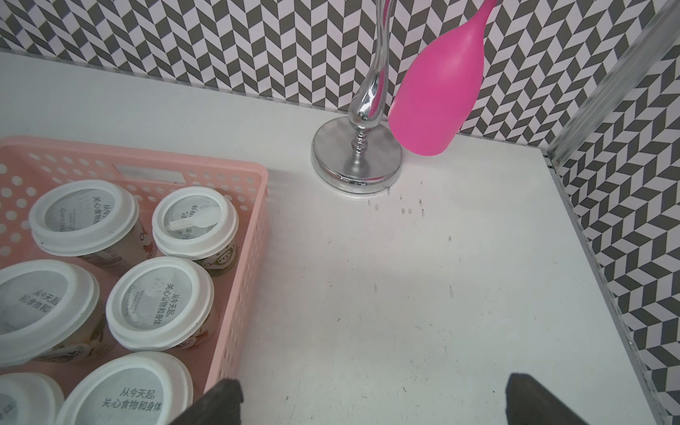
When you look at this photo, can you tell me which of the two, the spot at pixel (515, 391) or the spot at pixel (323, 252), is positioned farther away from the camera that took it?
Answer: spot at pixel (323, 252)
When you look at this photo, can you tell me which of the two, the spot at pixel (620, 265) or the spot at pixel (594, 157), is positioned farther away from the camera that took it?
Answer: spot at pixel (594, 157)
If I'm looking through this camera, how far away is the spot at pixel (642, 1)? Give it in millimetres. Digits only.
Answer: 390
